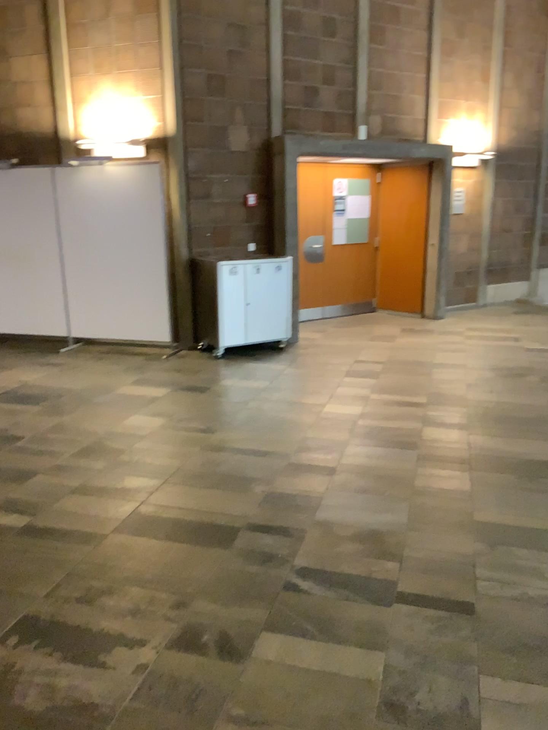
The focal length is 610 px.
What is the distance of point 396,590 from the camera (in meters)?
2.46

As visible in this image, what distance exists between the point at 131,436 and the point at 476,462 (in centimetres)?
226

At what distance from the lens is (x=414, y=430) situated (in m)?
4.22

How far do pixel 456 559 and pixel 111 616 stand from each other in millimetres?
1464

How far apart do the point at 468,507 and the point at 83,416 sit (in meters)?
2.86

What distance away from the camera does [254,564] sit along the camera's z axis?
2.65 m

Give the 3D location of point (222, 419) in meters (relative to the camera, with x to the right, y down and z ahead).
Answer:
(-0.39, 0.42, 4.49)

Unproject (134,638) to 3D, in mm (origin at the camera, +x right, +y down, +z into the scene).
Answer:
(-510, 998, 2205)

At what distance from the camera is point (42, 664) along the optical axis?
2.09 metres

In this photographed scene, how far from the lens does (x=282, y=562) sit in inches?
105

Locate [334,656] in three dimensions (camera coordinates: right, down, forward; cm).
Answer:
(20, 101, 210)

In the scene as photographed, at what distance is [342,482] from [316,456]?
39cm

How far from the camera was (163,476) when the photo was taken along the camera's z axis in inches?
140

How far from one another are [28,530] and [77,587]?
1.96 ft

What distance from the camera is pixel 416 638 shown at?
7.15 ft

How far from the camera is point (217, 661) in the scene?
2088 millimetres

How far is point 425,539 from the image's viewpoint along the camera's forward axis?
283 centimetres

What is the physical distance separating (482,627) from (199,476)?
70.9 inches
